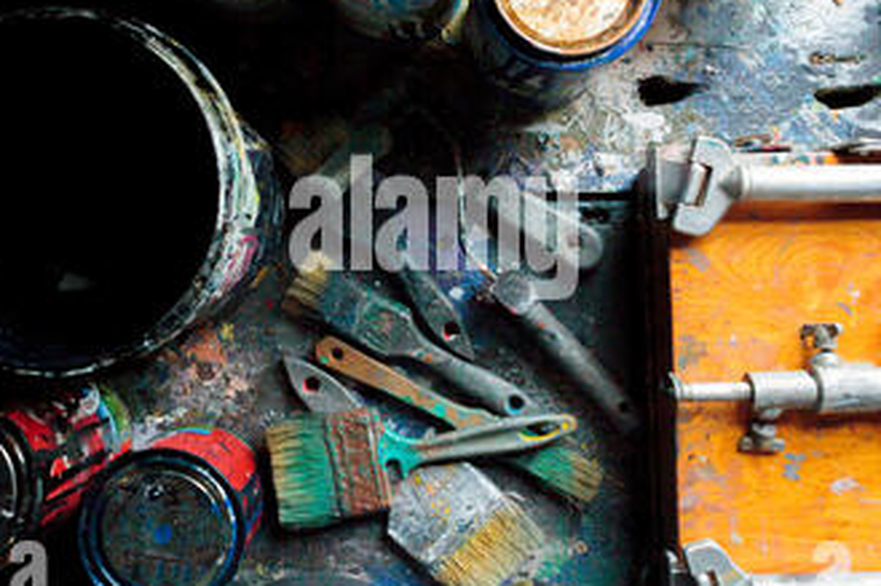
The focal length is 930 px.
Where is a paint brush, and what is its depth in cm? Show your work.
Location: (368, 456)
Edges: (274, 477), (574, 424)
Apparent span = sqrt((574 - 274)^2 + (477 - 424)^2) = 305 px
Actual span ≈ 20.0 cm
Depth = focal length * actual span / apparent span = 930 * 20.0 / 305 = 61.0 cm
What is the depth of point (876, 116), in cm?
63.7
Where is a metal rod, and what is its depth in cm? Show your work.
Location: (716, 392)
Edges: (678, 394), (751, 392)
Apparent span = sqrt((751 - 678)^2 + (394 - 392)^2) = 73 px
Actual span ≈ 4.3 cm
Depth = focal length * actual span / apparent span = 930 * 4.3 / 73 = 54.8 cm
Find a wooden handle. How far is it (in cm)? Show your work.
Location: (394, 383)
Edges: (317, 346), (491, 421)
Apparent span = sqrt((491 - 317)^2 + (421 - 346)^2) = 189 px
Actual span ≈ 12.7 cm
Depth = focal length * actual span / apparent span = 930 * 12.7 / 189 = 62.5 cm
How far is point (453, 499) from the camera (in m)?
0.62
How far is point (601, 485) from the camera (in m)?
0.63
